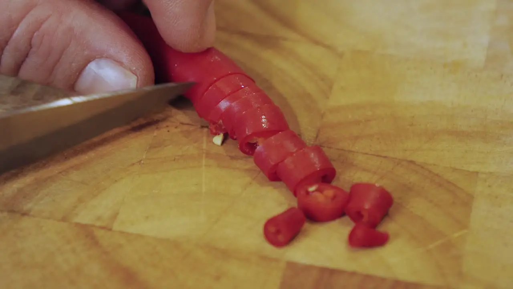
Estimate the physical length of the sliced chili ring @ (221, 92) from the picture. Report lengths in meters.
about 0.014 meters
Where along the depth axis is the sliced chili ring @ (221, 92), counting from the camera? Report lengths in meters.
about 0.182 meters
